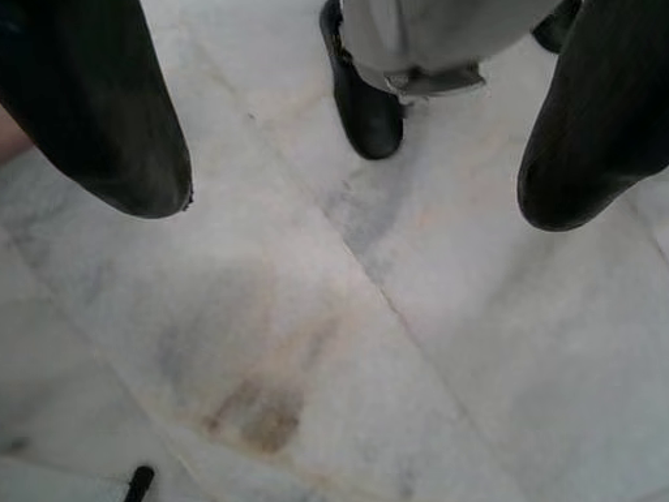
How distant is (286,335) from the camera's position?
593mm

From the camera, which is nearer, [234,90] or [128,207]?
[128,207]

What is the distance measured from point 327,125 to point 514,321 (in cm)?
31.0

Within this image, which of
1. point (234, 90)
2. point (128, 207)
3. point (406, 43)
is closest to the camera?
point (128, 207)

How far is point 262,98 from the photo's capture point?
1.864ft

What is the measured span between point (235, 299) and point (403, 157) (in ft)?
0.811

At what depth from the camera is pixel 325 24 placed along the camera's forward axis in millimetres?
574

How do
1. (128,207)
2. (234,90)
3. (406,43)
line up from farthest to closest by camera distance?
(234,90) → (406,43) → (128,207)

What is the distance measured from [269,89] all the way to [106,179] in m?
0.518

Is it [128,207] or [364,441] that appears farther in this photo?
[364,441]

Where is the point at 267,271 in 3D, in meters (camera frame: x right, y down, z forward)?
(-0.074, 0.023, 0.590)

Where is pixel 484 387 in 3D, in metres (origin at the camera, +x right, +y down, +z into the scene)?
(0.175, 0.160, 0.607)

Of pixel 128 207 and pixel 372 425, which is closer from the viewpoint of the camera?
pixel 128 207

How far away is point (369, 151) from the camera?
0.581 m

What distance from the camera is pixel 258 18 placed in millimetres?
559

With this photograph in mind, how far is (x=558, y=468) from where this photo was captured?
619mm

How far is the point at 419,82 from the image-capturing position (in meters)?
0.309

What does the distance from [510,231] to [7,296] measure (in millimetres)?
581

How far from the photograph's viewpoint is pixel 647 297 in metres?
0.616

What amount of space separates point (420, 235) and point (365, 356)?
15.2cm

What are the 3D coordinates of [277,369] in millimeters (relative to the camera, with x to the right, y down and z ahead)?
(-65, 134, 594)

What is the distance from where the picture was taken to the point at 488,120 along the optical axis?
589 mm

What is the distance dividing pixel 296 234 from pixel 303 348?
0.130 m
